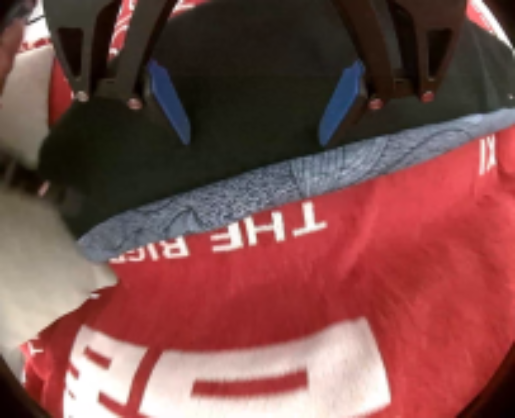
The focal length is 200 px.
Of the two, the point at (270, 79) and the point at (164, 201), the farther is the point at (164, 201).
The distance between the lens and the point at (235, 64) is 0.098 metres.
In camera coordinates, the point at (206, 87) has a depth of 0.103 metres.
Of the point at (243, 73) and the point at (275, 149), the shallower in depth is the point at (243, 73).
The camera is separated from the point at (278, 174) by 0.133 metres.
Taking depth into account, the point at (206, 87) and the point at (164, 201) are 0.086 metres apart.
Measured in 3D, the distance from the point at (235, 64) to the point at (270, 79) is 0.024 metres.
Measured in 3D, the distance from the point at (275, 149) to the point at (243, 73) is 0.054 metres.
